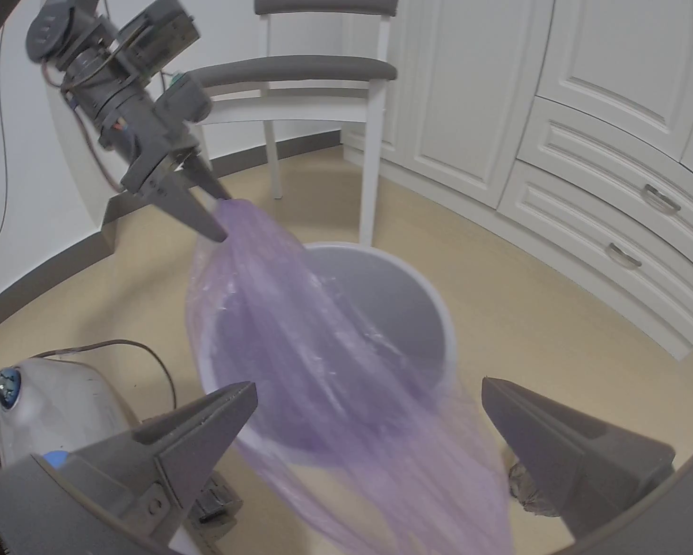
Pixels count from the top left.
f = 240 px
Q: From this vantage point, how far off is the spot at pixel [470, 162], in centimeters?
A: 66.7
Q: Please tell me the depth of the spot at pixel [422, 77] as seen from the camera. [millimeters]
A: 626
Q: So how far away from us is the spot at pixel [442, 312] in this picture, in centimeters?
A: 22.1
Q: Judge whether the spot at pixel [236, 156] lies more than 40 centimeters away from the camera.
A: yep
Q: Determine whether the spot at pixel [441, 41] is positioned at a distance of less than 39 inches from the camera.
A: yep
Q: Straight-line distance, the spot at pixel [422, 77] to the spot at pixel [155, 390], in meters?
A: 1.081
